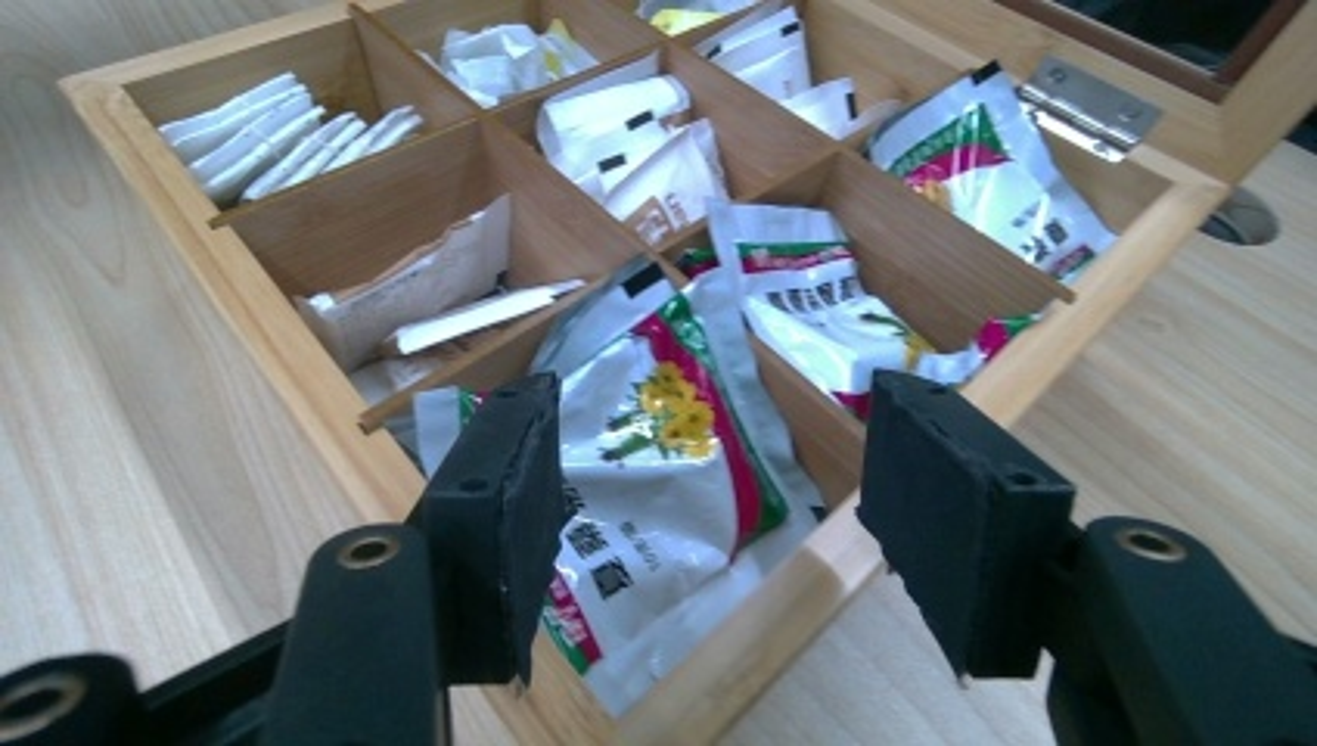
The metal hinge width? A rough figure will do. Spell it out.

Two centimetres.

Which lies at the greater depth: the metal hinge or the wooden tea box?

The metal hinge.

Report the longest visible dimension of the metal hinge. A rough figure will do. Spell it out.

Four centimetres.

